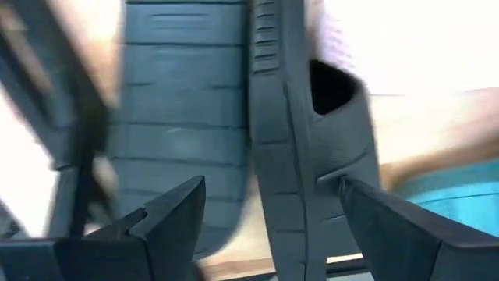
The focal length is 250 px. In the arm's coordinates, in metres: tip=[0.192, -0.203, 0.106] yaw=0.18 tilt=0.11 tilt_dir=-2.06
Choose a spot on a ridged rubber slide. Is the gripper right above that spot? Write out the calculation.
Ridged rubber slide: pixel (310, 128)
Where the gripper would land: (274, 187)
Error right in the image ~ 0.013 m
Error up in the image ~ 0.027 m
Image right, in the arm's axes = (cos(yaw), sin(yaw)) = (cos(0.18), sin(0.18)) = (0.984, 0.179)
Image up, in the arm's axes = (-sin(yaw), cos(yaw)) = (-0.179, 0.984)
Move = error right * image right + error up * image up = 0.013 * (0.984, 0.179) + 0.027 * (-0.179, 0.984) = (0.008, 0.029) m
New position = tip + move = (0.192, -0.203) + (0.008, 0.029) = (0.200, -0.174) m
Distance to move = sqrt(0.008**2 + 0.029**2) = 0.030 m
Lined up (within 0.02 m)? 0.030 >= 0.02, so no
